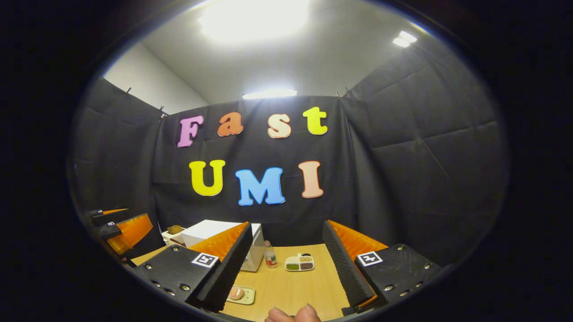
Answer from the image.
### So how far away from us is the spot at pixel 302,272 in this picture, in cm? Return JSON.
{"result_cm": 50.9}

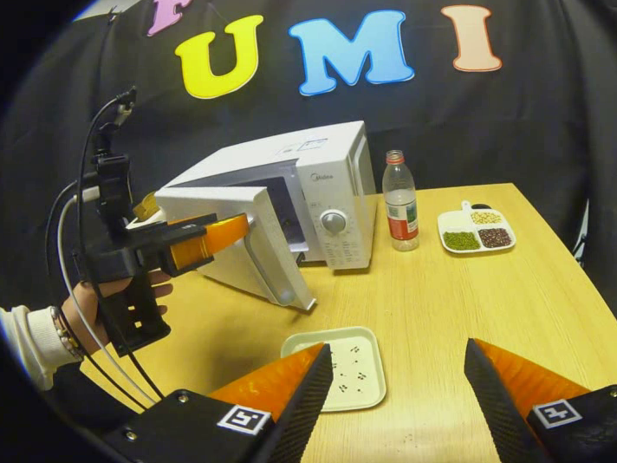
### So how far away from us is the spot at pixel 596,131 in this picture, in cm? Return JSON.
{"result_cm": 36.4}

